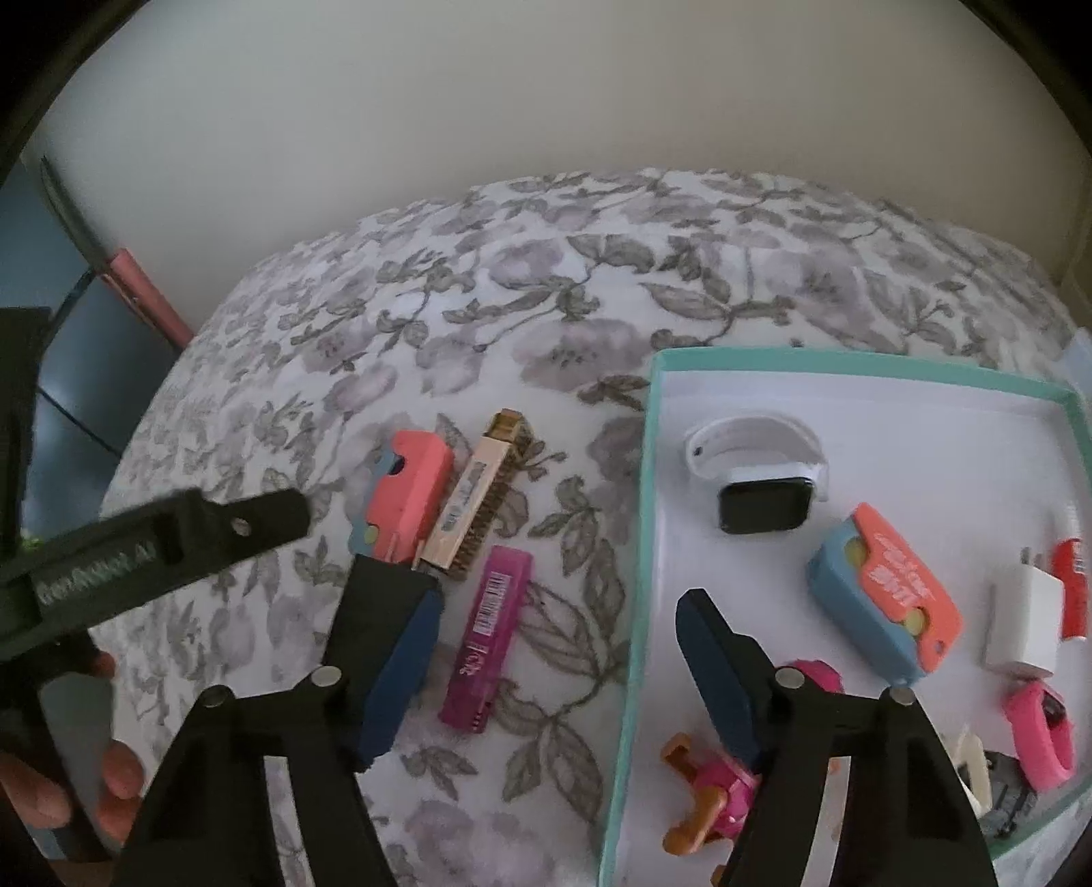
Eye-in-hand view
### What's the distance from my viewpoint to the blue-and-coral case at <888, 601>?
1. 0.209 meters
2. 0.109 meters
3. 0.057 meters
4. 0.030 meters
2

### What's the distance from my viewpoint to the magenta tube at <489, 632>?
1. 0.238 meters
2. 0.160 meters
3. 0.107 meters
2

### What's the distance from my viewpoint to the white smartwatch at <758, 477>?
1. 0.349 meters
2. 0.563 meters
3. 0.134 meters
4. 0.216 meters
3

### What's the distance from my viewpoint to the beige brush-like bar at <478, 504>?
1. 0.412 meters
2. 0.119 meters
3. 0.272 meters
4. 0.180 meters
4

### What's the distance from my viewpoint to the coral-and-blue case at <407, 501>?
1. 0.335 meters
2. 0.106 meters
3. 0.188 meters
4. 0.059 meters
3

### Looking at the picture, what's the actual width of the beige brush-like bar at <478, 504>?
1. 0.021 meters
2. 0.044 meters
1

